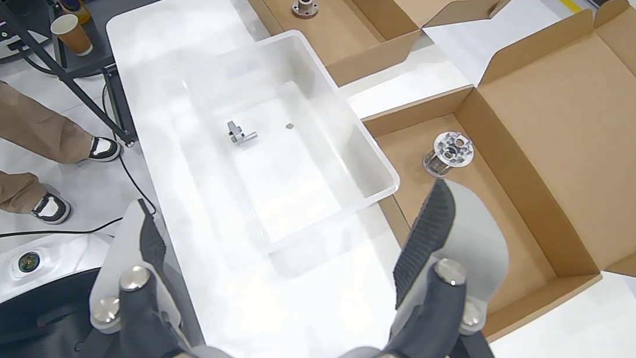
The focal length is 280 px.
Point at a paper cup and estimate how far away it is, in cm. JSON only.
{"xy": [73, 35], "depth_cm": 75.0}
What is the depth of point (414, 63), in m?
0.543
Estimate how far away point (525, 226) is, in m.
0.419
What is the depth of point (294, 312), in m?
0.372
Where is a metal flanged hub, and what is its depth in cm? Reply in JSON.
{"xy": [302, 6], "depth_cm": 56.7}
